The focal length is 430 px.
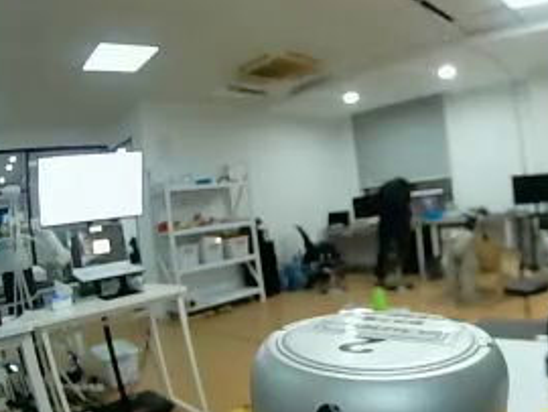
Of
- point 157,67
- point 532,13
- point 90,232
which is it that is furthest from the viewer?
point 157,67

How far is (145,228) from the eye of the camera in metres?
5.085

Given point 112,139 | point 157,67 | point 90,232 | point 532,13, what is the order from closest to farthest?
point 90,232, point 532,13, point 157,67, point 112,139

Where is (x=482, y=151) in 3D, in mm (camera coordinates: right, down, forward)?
(2628, -743, 5028)

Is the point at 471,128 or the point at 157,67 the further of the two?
the point at 471,128

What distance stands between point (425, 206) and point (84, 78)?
4547mm

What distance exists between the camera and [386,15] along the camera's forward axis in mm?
3306

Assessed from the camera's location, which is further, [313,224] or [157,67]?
[313,224]

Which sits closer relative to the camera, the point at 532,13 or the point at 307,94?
the point at 532,13

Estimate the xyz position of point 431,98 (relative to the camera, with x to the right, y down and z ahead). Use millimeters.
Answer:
(2076, -1500, 5453)

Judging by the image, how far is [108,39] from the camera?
3.301 m

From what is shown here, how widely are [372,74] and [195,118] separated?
225.1 cm

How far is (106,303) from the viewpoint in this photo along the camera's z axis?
76.11 inches

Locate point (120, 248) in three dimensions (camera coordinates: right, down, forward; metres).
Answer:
(-0.886, 0.223, 2.346)

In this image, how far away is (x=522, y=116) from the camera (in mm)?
4607

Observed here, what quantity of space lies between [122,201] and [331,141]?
14.822 feet

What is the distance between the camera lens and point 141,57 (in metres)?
3.742

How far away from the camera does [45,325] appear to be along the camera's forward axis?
1.579 m

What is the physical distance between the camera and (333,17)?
11.010ft

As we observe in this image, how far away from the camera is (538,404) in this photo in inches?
16.08

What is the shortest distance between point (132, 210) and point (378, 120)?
451.4cm

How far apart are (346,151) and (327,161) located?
406 mm

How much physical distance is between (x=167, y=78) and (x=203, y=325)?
260.5 cm
